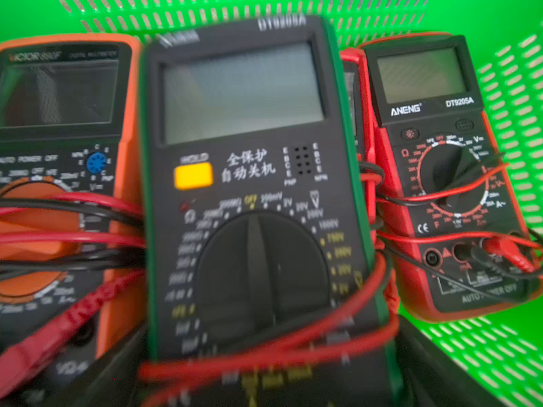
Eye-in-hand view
[request] If the image were flipped so that left becomes right, which side of the orange multimeter at <51, 134> would the green-cased multimeter at <267, 198> be on, left or right?
[reply] left
[request] With sorted(objs, key=lambda o: -o.x), would the orange multimeter at <51, 134> appear before or after a detection at the image's centre column?
[reply] after
[request] Scrolling through this picture from its lower end, which of the green-cased multimeter at <267, 198> or the orange multimeter at <51, 134> do you come across first?
[reply] the green-cased multimeter
